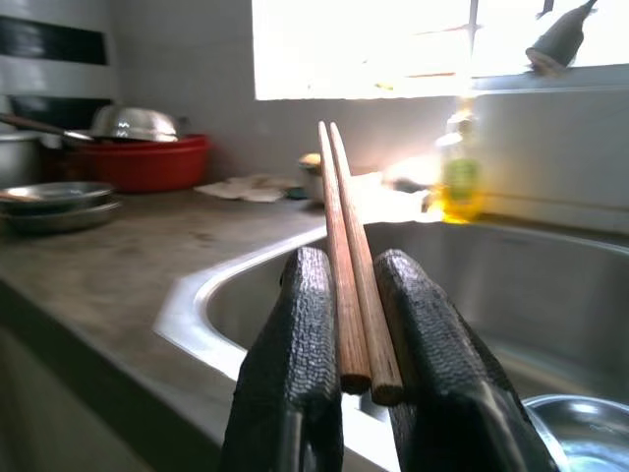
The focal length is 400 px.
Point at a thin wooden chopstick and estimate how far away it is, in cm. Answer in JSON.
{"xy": [352, 346], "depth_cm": 7.1}
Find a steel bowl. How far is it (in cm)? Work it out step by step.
Location: (116, 122)
Endpoints: (92, 120), (175, 125)
Apparent size = sqrt((175 - 92)**2 + (125 - 120)**2) = 83 px
Real size ~ 17.6 cm
Depth = focal length * real size / apparent size = 400 * 17.6 / 83 = 84.8 cm
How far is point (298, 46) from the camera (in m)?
0.897
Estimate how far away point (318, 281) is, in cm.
7.9
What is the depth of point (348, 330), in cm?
7.4
